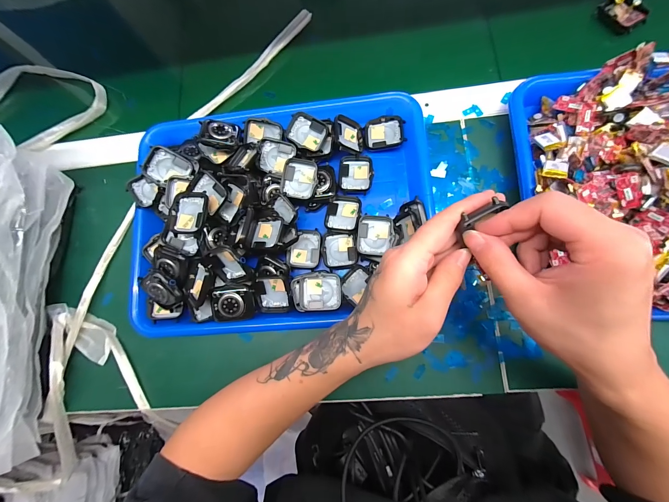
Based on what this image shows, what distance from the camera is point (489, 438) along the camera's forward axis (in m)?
0.358

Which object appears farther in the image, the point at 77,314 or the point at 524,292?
the point at 77,314

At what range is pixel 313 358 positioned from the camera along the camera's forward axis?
0.223 m

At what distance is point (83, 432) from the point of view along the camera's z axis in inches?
32.31

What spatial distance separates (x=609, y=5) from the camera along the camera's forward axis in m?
0.328

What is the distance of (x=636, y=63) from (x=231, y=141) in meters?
0.405

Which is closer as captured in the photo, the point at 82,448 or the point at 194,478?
the point at 194,478

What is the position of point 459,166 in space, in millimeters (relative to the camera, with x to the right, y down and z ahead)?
(143, -97, 322)

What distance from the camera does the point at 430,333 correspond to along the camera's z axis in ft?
0.628

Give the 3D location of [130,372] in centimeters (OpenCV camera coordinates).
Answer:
(-22.8, 13.5, 31.5)

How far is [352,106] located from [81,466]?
3.360ft

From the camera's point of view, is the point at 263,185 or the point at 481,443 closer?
the point at 263,185

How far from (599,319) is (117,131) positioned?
561 millimetres

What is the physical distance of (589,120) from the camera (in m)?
0.280

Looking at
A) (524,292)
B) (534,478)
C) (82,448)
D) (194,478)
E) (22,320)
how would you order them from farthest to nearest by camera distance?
(82,448) → (534,478) → (22,320) → (194,478) → (524,292)

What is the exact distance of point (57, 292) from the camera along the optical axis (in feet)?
1.132

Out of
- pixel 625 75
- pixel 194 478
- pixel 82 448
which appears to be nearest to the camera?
pixel 194 478

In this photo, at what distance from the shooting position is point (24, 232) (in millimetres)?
311

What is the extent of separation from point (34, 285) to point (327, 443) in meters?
0.422

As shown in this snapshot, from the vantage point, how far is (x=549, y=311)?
16.7 cm

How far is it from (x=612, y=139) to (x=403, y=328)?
283mm

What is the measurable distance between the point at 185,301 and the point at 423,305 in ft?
0.794

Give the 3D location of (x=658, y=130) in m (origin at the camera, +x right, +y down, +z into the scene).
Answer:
(0.291, -0.108, 0.252)
